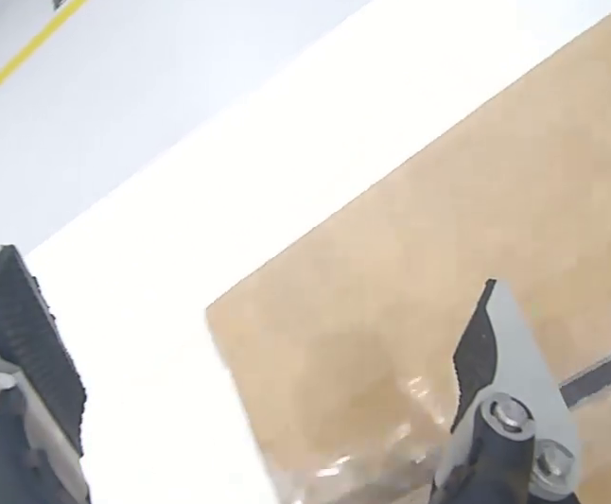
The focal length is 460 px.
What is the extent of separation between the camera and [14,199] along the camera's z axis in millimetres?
1646

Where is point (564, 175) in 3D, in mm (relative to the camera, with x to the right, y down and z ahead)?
(106, -32, 195)

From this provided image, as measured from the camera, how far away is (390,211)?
8.72 inches

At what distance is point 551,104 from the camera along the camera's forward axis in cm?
20.6

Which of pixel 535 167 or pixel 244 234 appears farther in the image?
pixel 244 234

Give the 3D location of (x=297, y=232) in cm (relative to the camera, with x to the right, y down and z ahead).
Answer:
(-0.8, -1.9, 43.2)

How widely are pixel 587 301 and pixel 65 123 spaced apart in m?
1.86

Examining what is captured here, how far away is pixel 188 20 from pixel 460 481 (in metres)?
1.72

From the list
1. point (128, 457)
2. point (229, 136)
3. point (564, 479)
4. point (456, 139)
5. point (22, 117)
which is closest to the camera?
point (564, 479)

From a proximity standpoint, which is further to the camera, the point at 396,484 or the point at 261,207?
the point at 261,207

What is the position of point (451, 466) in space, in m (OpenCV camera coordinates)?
(0.027, 0.040, 0.085)

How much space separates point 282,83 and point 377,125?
0.421 feet

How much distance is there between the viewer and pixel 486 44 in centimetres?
40.6

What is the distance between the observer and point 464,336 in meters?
0.12

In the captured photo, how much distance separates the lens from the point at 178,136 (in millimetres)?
1382

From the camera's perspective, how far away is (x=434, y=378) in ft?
0.63

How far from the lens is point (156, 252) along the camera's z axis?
498 millimetres

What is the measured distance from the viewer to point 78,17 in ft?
5.96

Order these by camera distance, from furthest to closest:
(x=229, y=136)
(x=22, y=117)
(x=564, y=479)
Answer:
(x=22, y=117)
(x=229, y=136)
(x=564, y=479)

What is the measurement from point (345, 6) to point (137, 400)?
1208mm

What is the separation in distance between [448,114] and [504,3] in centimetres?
11.2

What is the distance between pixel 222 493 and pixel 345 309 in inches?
10.62

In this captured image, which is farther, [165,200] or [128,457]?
[165,200]
